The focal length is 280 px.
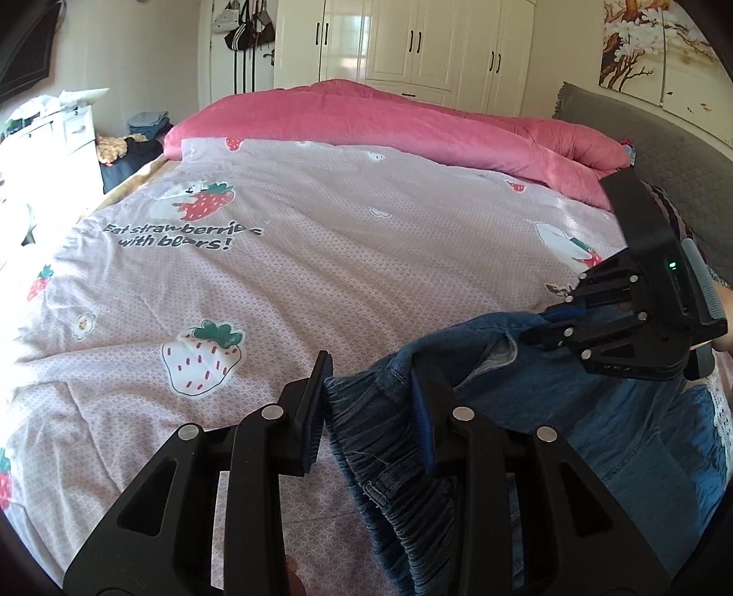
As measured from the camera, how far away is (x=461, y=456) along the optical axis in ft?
0.207

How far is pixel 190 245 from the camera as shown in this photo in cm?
25.9

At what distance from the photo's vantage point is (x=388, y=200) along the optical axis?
14.56 inches

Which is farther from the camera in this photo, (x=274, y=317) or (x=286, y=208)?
(x=286, y=208)

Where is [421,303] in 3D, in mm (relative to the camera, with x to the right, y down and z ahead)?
(47, 9, 235)

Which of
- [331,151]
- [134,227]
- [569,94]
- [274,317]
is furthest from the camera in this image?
[569,94]

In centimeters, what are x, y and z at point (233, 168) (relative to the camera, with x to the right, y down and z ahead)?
(-24.2, -22.5, 43.9)

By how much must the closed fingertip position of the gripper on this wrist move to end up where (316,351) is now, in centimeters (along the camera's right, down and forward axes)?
(-3.3, 0.6, 5.8)

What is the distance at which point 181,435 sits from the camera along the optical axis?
6.0 cm

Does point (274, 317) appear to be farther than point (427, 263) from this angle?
No

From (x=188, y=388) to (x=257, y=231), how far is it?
7.64 inches

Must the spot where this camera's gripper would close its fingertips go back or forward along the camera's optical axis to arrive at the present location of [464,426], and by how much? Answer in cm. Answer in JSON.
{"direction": "back", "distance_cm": 6.1}

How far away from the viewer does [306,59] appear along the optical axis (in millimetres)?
1755

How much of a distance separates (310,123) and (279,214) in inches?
13.14

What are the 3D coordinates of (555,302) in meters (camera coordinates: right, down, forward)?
(0.204, 0.012, 0.254)

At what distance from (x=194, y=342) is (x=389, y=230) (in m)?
0.230

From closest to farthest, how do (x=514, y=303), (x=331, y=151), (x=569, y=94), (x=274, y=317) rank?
(x=274, y=317)
(x=514, y=303)
(x=331, y=151)
(x=569, y=94)

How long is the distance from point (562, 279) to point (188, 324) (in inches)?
15.52

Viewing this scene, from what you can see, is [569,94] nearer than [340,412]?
No

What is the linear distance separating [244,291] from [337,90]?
4.091ft

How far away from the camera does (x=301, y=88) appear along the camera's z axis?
2.935ft

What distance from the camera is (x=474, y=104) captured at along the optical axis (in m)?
2.115

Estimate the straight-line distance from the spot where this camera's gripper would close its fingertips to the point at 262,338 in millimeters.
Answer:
94

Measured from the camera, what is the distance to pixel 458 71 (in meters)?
1.894

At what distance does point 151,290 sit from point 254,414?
213 millimetres

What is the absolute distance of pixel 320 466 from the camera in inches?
5.13

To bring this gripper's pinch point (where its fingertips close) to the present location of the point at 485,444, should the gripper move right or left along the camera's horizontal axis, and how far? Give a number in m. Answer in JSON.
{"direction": "right", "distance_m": 0.032}
